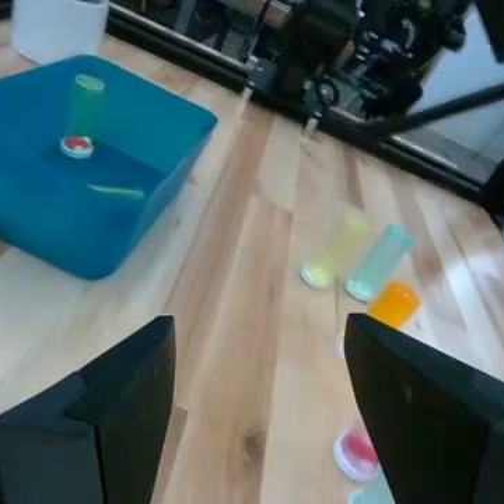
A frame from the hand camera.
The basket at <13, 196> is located 19.8 centimetres from the end effector's fingertips.
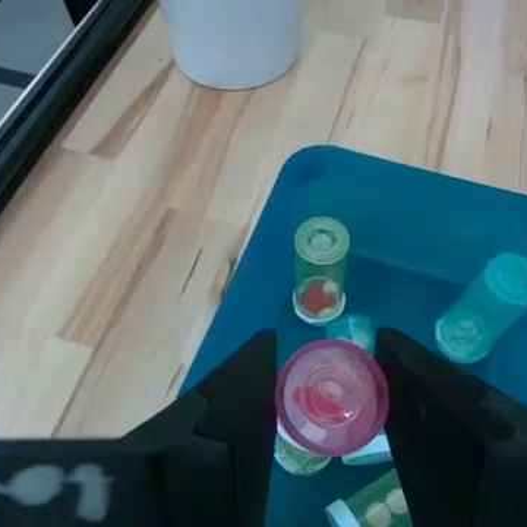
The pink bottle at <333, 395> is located 1.7 centimetres from the end effector's fingertips.
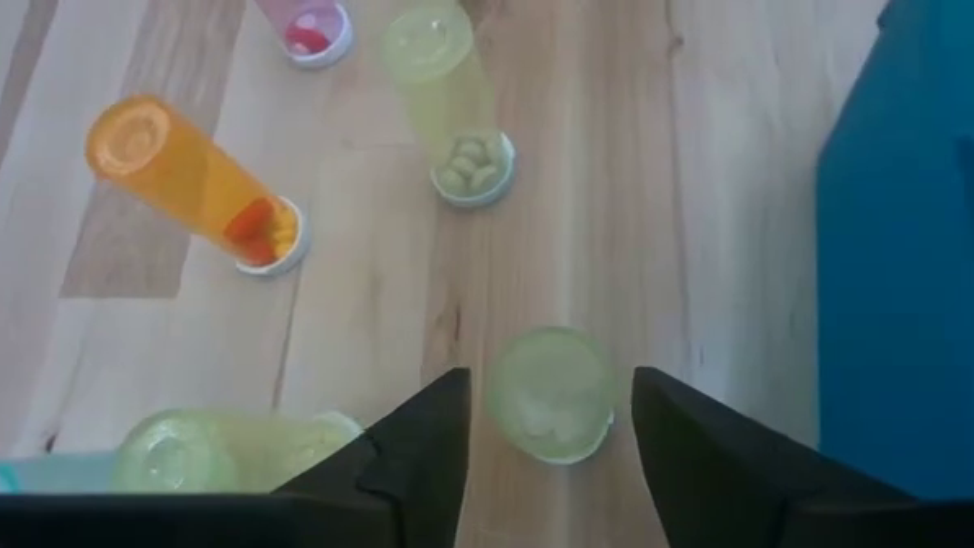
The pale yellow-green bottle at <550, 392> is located 3.9 centimetres from the end effector's fingertips.
